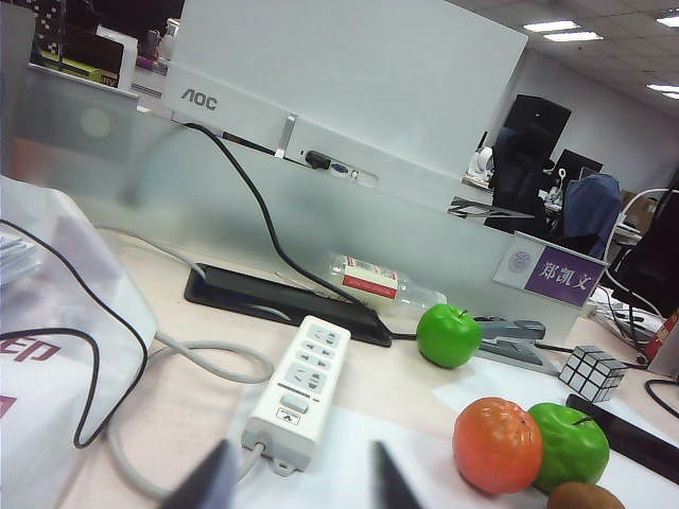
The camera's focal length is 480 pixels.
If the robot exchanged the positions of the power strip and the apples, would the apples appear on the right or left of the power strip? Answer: Left
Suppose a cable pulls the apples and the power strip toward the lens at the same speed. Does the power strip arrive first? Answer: Yes
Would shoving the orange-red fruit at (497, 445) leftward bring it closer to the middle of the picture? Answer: Yes
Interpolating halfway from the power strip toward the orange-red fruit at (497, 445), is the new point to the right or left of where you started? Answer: Right
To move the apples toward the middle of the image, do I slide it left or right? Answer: Left
